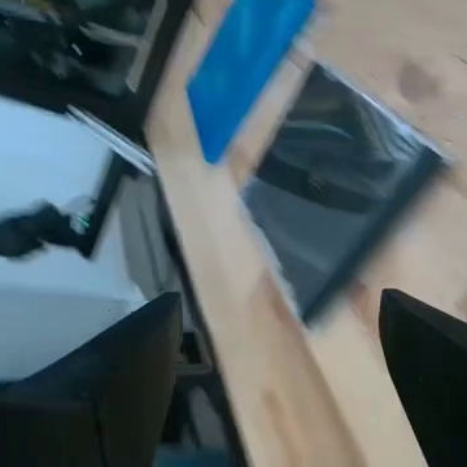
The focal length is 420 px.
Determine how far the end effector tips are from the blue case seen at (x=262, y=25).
Around 32.5cm.
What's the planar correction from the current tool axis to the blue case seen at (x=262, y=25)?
Right: 0.6cm, then up: 9.8cm.
